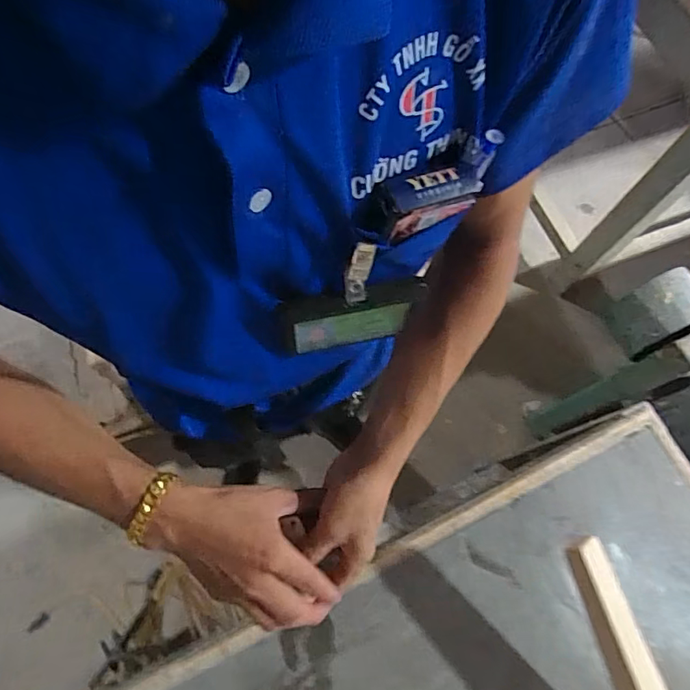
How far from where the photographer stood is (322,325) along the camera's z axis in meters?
0.341

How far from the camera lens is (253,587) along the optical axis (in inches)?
14.19

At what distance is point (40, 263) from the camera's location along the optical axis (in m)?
0.228

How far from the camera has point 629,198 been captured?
1209mm

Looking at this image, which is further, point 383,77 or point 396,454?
point 396,454

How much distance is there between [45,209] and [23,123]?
0.039 m

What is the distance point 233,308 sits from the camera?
29.0 cm

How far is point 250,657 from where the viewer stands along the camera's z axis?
0.550m

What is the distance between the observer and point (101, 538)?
3.823 ft

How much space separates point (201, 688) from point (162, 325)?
1.515 ft

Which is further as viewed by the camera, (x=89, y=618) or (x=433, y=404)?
(x=89, y=618)

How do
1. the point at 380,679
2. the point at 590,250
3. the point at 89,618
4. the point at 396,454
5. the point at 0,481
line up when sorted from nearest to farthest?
1. the point at 396,454
2. the point at 380,679
3. the point at 89,618
4. the point at 0,481
5. the point at 590,250

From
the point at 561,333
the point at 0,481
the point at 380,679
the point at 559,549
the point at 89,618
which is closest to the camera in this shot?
the point at 380,679

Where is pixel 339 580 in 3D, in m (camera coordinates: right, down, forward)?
(-0.005, 0.199, 0.408)

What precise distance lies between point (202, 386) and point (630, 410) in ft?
2.033

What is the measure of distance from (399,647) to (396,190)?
532 mm

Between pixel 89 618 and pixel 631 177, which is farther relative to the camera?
pixel 631 177

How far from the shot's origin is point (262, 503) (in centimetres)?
38.7

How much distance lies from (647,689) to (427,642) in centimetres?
21.9

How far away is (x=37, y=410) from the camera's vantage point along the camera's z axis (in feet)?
1.146

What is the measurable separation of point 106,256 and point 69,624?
4.004ft

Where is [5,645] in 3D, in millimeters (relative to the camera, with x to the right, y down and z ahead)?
(-769, 680, 1093)

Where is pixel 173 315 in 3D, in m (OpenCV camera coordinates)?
(-0.101, -0.017, 0.285)
